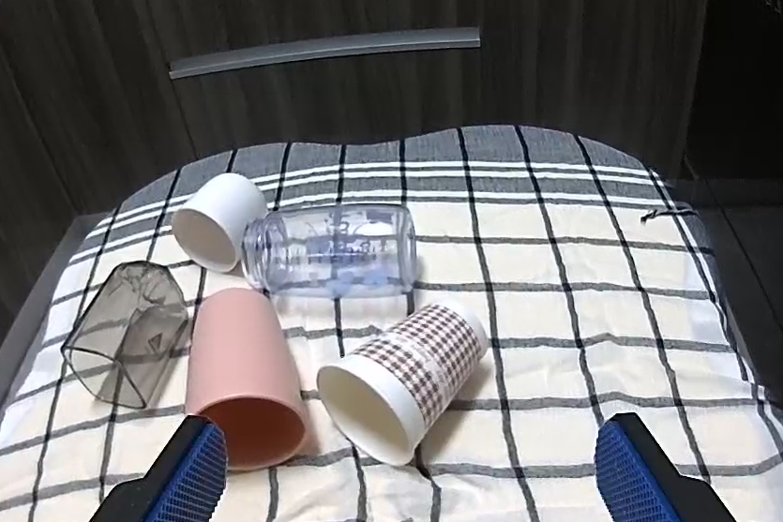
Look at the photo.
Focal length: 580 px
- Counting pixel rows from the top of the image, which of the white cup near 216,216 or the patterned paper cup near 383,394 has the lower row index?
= the white cup
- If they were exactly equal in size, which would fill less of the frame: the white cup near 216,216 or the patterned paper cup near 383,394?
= the white cup
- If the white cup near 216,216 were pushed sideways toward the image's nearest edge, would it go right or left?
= left
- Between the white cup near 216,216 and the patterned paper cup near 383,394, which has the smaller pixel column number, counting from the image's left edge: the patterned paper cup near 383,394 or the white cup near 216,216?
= the white cup
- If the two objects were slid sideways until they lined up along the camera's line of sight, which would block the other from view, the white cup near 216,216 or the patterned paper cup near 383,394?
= the patterned paper cup
